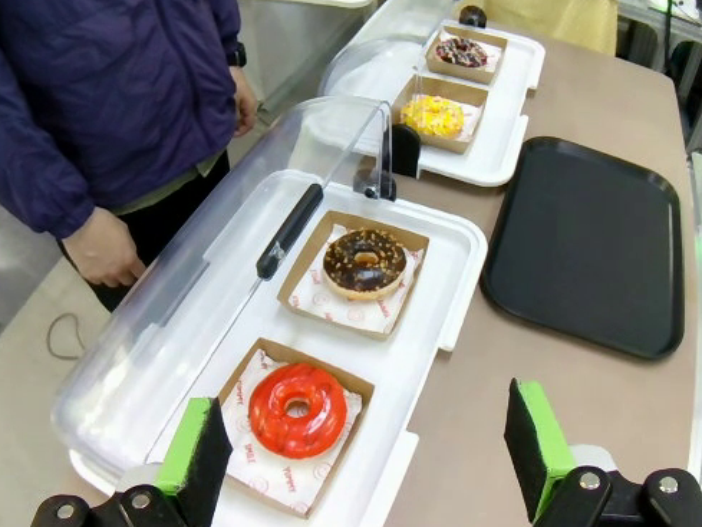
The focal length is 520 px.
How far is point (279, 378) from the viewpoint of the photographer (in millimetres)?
479

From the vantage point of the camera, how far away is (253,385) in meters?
0.499

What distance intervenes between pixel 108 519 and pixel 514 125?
2.545 ft

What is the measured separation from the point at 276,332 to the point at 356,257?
123 millimetres

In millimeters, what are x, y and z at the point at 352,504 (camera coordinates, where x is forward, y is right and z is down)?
(434, 3, 216)

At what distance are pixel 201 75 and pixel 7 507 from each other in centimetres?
135.0

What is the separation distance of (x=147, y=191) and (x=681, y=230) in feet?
2.512

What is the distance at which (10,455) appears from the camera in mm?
1265

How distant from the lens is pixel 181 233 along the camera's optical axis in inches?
22.23

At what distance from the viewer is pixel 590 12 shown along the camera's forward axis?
146.1cm

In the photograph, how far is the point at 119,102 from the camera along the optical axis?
573 millimetres

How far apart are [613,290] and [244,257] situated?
1.494 ft

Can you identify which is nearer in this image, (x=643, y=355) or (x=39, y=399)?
(x=643, y=355)

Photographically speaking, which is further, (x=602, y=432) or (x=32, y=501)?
(x=32, y=501)

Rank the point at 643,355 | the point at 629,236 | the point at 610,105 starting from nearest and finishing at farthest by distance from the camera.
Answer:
the point at 643,355 → the point at 629,236 → the point at 610,105

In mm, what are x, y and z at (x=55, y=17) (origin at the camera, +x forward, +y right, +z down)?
(458, -321, -267)

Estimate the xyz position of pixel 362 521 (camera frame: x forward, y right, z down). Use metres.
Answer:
(0.409, 0.012, 0.221)

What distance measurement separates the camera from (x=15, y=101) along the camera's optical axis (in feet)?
1.509

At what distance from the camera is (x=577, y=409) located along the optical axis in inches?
19.51

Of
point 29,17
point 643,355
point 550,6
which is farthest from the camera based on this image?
point 550,6

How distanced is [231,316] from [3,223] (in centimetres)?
190.0

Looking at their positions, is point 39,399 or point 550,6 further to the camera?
point 550,6

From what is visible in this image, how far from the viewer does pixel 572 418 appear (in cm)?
49.0
